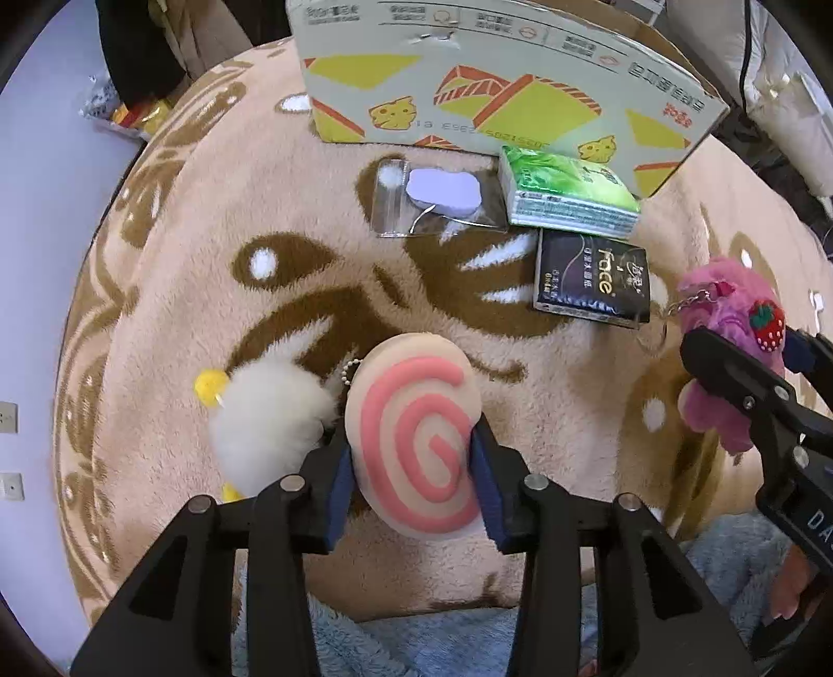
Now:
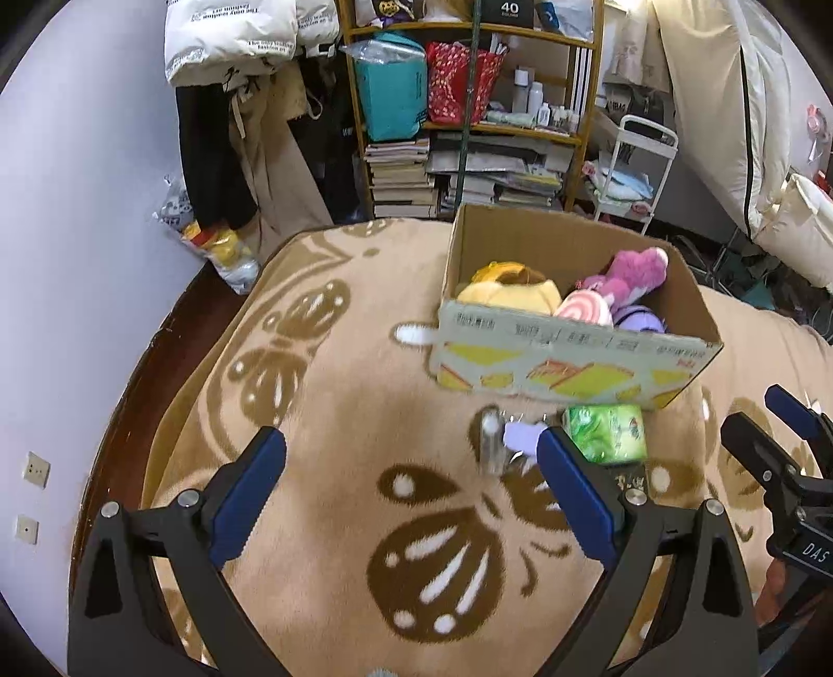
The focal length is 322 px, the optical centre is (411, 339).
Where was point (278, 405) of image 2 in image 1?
[155, 216]
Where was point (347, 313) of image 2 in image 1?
[236, 104]
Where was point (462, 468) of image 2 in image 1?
[343, 231]
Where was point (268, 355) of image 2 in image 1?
[152, 171]
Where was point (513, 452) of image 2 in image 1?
[422, 207]
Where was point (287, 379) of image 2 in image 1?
[166, 187]
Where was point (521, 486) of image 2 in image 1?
[439, 261]
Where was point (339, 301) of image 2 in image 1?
[232, 99]
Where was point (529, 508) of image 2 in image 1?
[453, 295]
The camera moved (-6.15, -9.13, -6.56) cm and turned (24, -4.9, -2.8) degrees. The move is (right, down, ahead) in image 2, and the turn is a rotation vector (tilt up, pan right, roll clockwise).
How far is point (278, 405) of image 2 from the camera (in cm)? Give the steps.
Same point in image 1: (155, 216)
Lens distortion: too large to triangulate
Depth ~ 29.5 cm
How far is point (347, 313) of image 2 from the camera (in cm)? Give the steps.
Same point in image 1: (236, 104)
Lens distortion: too large to triangulate
Depth ~ 35.5 cm
